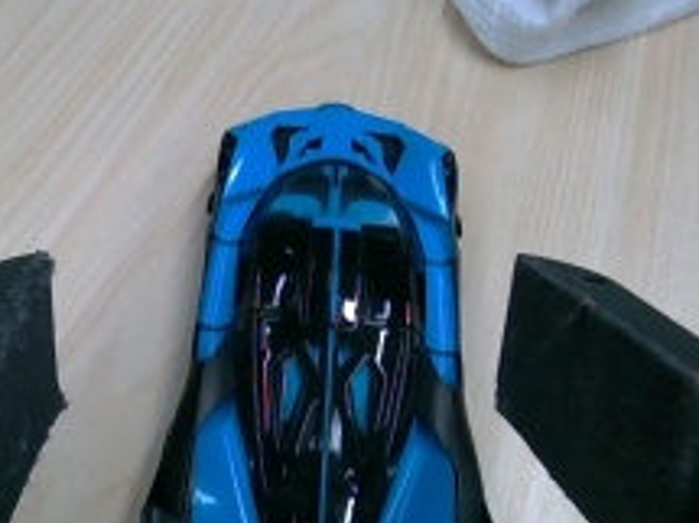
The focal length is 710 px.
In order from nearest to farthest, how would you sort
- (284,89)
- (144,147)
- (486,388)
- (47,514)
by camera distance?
(47,514) → (486,388) → (144,147) → (284,89)

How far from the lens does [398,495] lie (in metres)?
0.144

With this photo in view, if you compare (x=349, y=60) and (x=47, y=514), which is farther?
(x=349, y=60)

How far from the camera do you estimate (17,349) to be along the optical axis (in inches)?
3.13

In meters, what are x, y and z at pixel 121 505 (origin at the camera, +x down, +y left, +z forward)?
(0.059, 0.054, 0.163)

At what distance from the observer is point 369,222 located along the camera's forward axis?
18.1 centimetres

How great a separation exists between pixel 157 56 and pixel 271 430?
161 millimetres

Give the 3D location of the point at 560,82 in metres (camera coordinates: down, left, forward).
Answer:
(-0.063, -0.072, 0.263)

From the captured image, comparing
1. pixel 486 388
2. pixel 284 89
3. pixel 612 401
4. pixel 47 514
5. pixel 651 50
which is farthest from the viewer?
pixel 651 50

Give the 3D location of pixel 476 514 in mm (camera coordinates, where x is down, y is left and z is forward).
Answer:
(49, -24, 145)

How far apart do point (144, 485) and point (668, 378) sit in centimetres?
12.6

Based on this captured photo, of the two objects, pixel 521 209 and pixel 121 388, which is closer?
pixel 121 388

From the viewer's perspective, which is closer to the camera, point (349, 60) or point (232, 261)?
point (232, 261)

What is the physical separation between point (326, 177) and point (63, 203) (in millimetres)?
84

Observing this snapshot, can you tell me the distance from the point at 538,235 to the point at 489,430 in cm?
6.5

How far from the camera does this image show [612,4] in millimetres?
277

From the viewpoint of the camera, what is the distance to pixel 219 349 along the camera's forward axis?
0.160 meters

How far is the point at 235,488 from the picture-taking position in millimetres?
140

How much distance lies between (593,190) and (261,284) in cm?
11.9

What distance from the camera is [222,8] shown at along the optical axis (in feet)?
0.889

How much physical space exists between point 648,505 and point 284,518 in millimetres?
75

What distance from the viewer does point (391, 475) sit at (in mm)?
147

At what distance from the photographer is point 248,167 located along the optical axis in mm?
193
